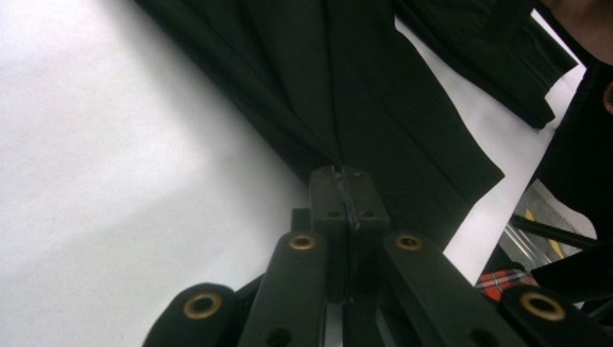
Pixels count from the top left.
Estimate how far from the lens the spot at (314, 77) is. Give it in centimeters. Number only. 17.2
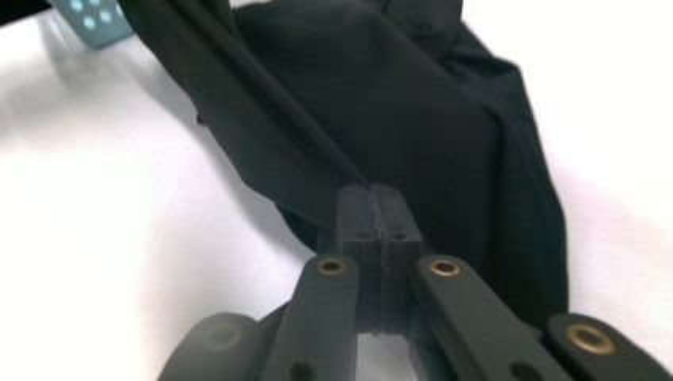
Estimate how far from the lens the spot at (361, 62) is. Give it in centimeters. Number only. 19.5
